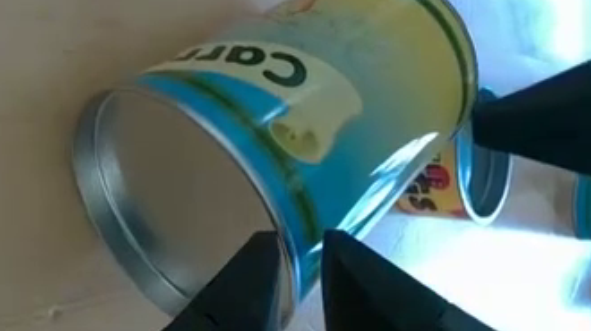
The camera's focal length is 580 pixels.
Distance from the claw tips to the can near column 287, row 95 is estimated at 3.5 cm.
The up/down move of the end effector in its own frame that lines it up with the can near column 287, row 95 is 2.5 cm up.
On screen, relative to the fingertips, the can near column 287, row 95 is higher.
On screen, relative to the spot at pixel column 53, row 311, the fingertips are higher.
